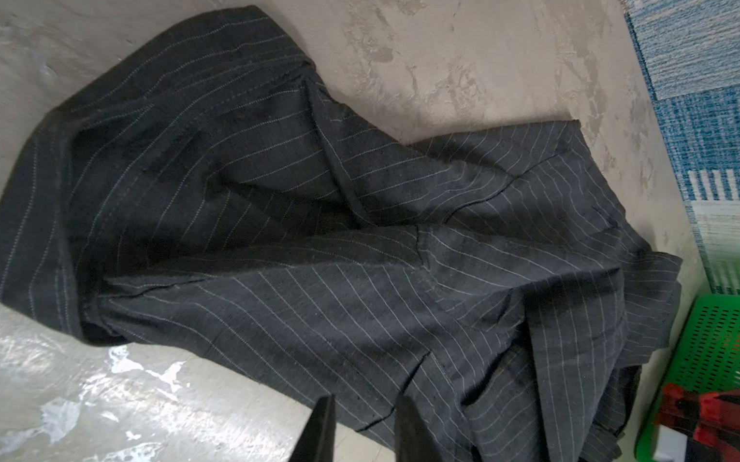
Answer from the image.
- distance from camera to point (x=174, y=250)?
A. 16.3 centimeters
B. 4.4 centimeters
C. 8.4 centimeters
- A. 16.3 centimeters
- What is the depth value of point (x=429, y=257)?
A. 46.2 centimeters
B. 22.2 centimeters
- B. 22.2 centimeters
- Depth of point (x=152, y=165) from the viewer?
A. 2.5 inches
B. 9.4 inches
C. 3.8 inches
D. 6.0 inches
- D. 6.0 inches
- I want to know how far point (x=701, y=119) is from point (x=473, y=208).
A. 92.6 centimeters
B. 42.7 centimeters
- B. 42.7 centimeters
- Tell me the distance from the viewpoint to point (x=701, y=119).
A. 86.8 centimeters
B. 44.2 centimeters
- B. 44.2 centimeters
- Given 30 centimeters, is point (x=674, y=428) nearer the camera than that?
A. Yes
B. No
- B. No
